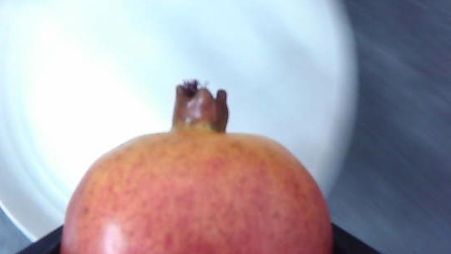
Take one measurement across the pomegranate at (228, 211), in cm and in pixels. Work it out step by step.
Real size ≈ 6.2 cm
Opposite edges: (67, 211), (327, 211)
Apparent size = 327 - 67 = 260 px
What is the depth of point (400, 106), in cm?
18.3
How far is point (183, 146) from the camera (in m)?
0.087
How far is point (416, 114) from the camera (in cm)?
18.2
